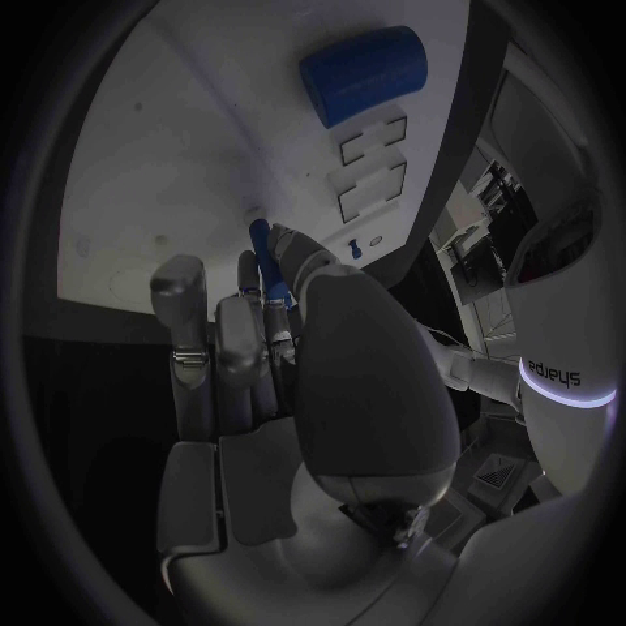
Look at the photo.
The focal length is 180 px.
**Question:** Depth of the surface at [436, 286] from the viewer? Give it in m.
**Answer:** 1.247 m.

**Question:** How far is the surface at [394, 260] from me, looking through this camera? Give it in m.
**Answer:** 0.400 m.

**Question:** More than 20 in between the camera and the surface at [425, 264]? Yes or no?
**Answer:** Yes.

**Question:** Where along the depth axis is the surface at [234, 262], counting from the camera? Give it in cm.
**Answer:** 16.6 cm.

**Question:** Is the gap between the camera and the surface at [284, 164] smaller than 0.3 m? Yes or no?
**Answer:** Yes.

